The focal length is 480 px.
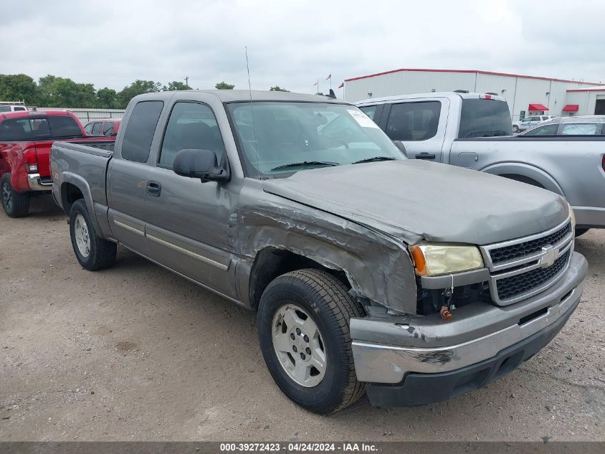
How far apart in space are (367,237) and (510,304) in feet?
2.63

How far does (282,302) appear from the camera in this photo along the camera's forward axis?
281 cm

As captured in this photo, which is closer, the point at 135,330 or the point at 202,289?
the point at 135,330

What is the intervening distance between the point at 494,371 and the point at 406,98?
5.00 m

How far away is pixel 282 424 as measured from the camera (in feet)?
9.13

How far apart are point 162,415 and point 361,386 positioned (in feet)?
4.11

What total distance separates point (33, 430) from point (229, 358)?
1.31 meters

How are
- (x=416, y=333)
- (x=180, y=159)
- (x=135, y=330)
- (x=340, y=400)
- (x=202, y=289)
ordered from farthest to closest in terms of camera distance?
(x=202, y=289)
(x=135, y=330)
(x=180, y=159)
(x=340, y=400)
(x=416, y=333)

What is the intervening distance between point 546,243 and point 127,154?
3.52m

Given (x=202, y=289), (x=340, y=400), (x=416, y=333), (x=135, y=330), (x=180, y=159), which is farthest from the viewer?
(x=202, y=289)

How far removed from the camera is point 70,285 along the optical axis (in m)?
5.05

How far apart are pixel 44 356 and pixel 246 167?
2134 millimetres

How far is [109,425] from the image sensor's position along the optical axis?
9.23 feet

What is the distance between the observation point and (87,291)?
4893mm

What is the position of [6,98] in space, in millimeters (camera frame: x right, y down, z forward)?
(-34547, -14953, 55537)

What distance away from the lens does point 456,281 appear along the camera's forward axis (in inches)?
86.2

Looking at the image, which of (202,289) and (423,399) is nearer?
(423,399)

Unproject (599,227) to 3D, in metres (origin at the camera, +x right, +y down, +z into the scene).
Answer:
(3.00, 0.01, 4.82)

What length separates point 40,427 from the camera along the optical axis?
9.19 ft

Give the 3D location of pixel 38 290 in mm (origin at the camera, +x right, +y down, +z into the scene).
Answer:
(-2751, 657, 4963)

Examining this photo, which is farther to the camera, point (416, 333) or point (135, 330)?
point (135, 330)

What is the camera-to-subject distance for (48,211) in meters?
9.09

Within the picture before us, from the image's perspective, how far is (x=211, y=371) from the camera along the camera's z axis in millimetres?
3394
